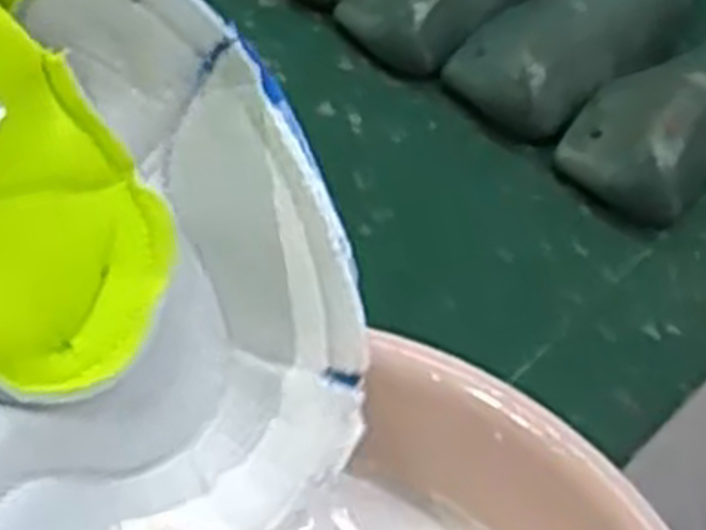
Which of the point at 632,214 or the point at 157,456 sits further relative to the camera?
the point at 632,214

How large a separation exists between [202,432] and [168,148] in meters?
0.080

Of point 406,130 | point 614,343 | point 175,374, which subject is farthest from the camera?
point 406,130

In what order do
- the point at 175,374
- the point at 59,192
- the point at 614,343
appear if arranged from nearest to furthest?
the point at 59,192
the point at 175,374
the point at 614,343

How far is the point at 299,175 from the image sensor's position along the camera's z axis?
337mm

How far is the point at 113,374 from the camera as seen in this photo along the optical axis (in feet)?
1.039

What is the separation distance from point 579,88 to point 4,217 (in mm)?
567

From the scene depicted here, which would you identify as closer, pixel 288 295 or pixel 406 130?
pixel 288 295

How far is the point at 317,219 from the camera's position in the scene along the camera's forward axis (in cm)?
34.0

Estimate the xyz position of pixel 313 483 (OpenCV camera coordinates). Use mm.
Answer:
(-11, 60, 350)

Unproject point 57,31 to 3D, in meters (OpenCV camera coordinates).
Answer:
(-0.076, -0.060, 0.321)

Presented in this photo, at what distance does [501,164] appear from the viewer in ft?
2.637

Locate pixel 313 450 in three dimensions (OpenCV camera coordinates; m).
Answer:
(-0.011, 0.051, 0.350)

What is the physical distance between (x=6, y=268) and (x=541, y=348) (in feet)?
1.443

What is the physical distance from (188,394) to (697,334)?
44.5 cm

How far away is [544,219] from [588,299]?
63 millimetres

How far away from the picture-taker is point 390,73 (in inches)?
33.40

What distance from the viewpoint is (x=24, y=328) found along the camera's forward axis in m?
0.309

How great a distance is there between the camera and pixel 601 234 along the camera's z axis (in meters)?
0.775

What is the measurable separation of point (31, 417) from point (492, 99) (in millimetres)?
550

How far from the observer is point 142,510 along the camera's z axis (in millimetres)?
337

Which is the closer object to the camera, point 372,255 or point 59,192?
point 59,192

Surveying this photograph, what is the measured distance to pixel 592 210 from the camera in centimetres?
78.4
